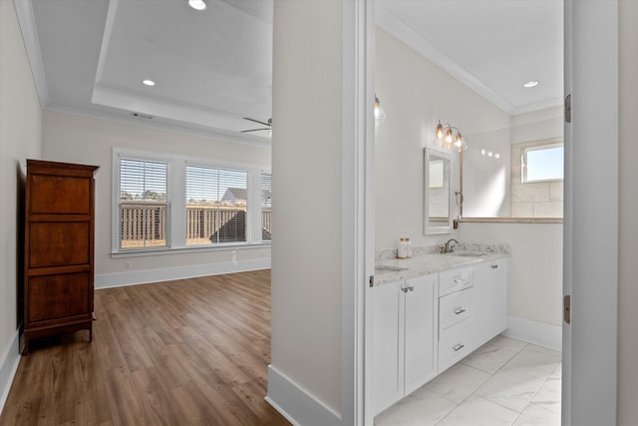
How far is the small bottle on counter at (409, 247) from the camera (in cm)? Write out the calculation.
Edges: (408, 237), (409, 258)
Physical span ≈ 18.3 cm
Span in pixels = √((409 - 408)² + (258 - 237)²) = 21 px
Focal length ≈ 320 px
Depth = focal length · physical span / span in pixels = 320 · 18.3 / 21 = 278.9 cm
